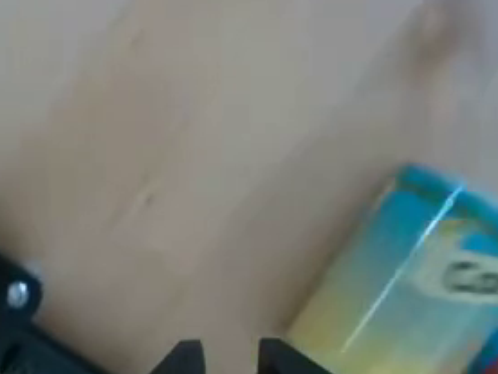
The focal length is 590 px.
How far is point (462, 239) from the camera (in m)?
0.224
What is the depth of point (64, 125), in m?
0.244
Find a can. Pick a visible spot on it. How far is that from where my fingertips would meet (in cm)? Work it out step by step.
Where the fingertips would meet: pixel (223, 364), depth ≈ 11.0 cm
Can: pixel (442, 257), depth ≈ 22.6 cm
Forward = object depth − fingertip depth = 22.6 − 11.0 = 11.6 cm
Right of the fingertips ≈ 9.6 cm
Down from the fingertips ≈ -2.1 cm
Distance = √(forward² + right² + down²) = √(11.6² + 9.6² + (-2.1)²) = 15.2 cm
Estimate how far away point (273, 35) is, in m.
0.242
